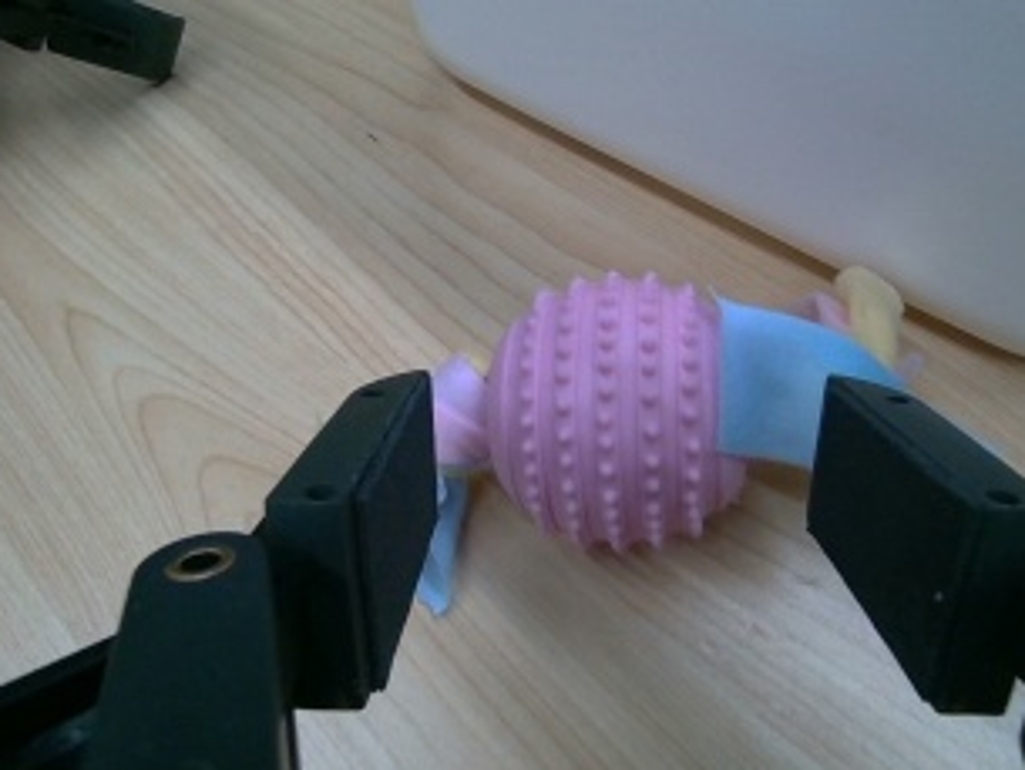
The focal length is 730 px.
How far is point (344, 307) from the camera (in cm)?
20.9
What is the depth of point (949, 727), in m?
0.14
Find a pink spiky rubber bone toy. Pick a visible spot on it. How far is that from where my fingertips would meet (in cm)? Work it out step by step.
Where the fingertips would meet: pixel (624, 445), depth ≈ 11.2 cm
Pink spiky rubber bone toy: pixel (643, 388), depth ≈ 12.5 cm
Ahead = object depth - fingertip depth = 12.5 - 11.2 = 1.3 cm
Right of the fingertips ≈ 0.4 cm
Down from the fingertips ≈ -0.9 cm
Total distance = √(ahead² + right² + down²) = √(1.3² + 0.4² + (-0.9)²) = 1.6 cm
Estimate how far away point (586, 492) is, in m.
0.13
